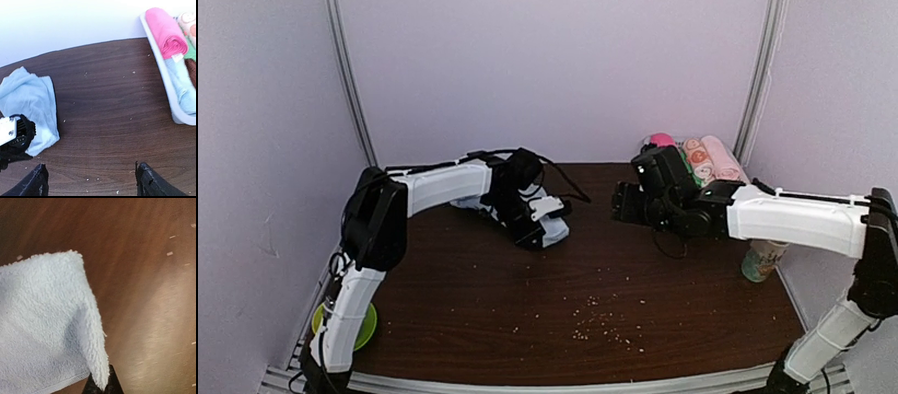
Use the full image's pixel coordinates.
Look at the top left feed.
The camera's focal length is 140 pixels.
The camera sees the point at 90,187 at a depth of 9.5 in.
Measured from the camera, the point at 115,73 sits behind the point at 186,150 by 5.5 in.
Of the point at 171,161 and the point at 152,25, the one farther from the camera is the point at 152,25.
The bench seen at 112,114 sits 12.5 in from the camera.
The camera depth at the point at 154,105 is 12.1 in.
As far as I can tell, the point at 99,122 is 12.3 in from the camera.
